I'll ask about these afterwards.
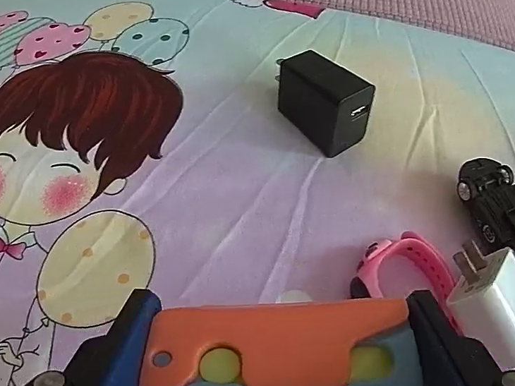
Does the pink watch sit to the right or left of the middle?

right

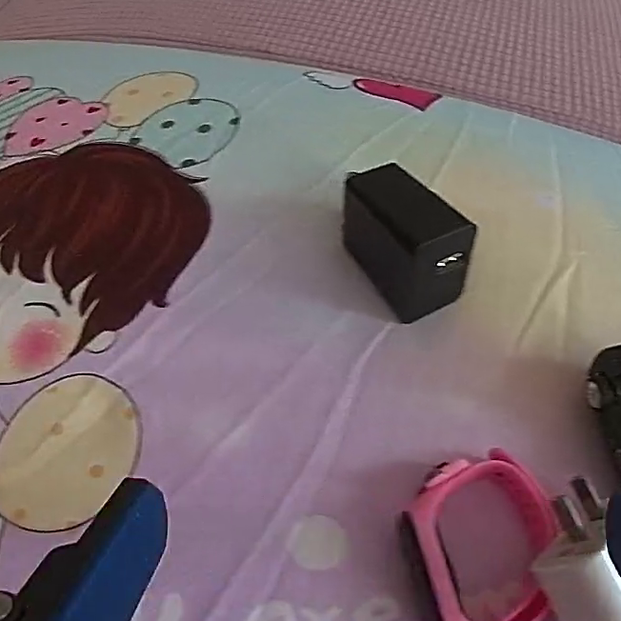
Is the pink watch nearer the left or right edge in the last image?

right

